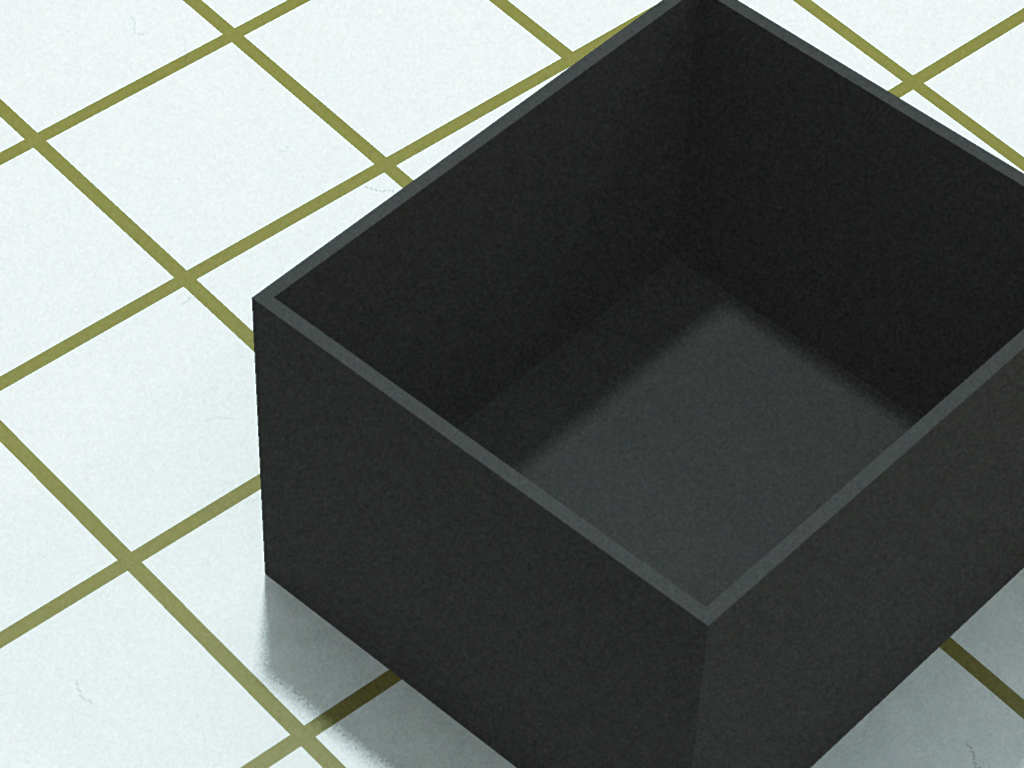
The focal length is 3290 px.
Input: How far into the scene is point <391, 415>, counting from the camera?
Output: 573 mm
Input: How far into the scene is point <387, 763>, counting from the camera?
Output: 613 mm
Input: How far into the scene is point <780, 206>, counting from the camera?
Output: 664 mm
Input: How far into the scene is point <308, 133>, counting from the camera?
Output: 726 mm
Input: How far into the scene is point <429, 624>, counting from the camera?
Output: 606 mm
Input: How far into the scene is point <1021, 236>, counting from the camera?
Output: 617 mm
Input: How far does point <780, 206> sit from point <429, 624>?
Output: 121 mm
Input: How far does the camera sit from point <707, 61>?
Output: 654 mm
